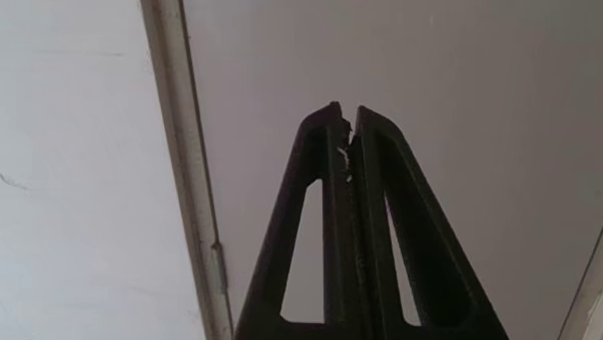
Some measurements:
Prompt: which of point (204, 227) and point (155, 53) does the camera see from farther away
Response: point (204, 227)

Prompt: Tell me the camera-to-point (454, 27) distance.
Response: approximately 0.67 m

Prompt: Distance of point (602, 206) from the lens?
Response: approximately 0.80 m

